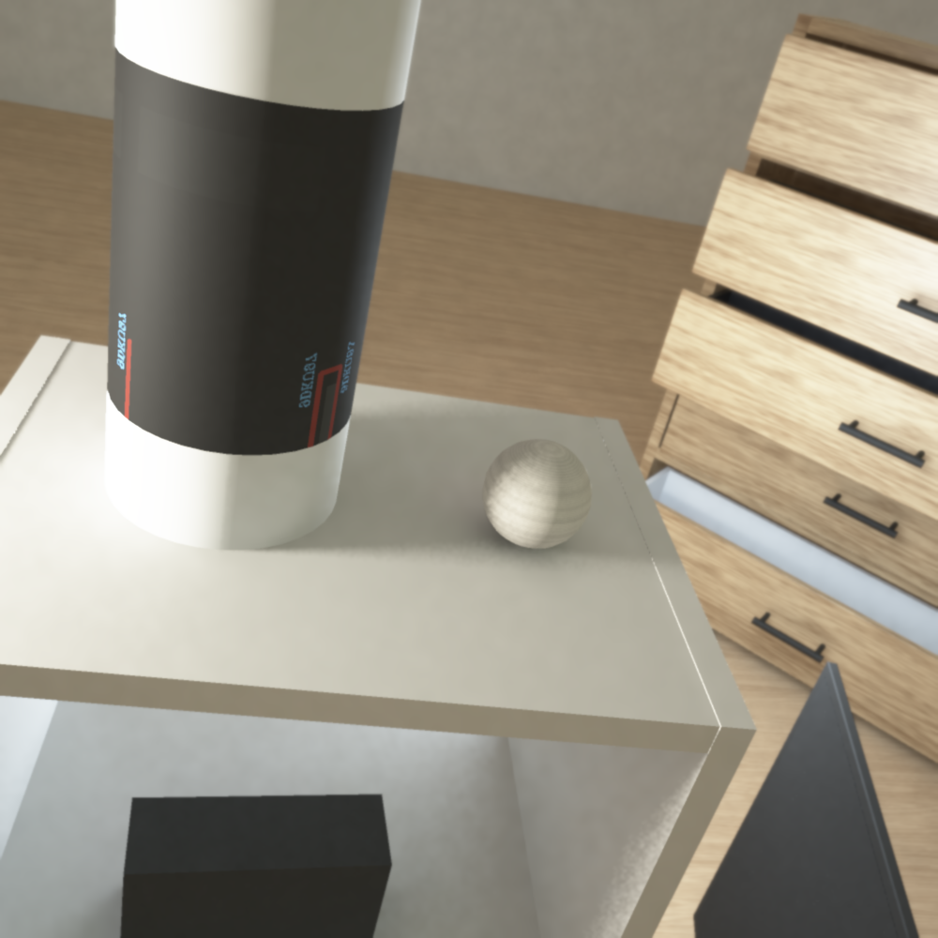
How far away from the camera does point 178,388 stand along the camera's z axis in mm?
316

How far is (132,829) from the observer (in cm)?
41.5

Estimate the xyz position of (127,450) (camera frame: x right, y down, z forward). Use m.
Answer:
(-0.118, -0.006, 0.339)

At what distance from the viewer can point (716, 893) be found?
2.832 feet

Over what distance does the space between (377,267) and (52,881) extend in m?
2.096

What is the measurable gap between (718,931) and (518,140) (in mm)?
2808

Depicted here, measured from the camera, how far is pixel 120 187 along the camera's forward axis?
30.0 centimetres

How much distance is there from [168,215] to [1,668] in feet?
0.461

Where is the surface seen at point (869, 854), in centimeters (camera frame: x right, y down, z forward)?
(25.0, 24.1, 61.2)

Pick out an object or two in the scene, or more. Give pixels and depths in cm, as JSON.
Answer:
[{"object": "block", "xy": [255, 867], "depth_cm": 41.2}]

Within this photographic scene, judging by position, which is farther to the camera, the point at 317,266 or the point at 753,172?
the point at 753,172

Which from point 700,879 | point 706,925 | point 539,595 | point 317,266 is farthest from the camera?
point 700,879

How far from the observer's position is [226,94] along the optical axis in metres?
0.269

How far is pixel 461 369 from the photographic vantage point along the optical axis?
203.2cm

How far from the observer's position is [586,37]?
10.105 feet

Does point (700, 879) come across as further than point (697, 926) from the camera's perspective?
Yes

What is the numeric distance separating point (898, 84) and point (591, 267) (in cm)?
170.5

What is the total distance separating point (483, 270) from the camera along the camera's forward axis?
2.577 m
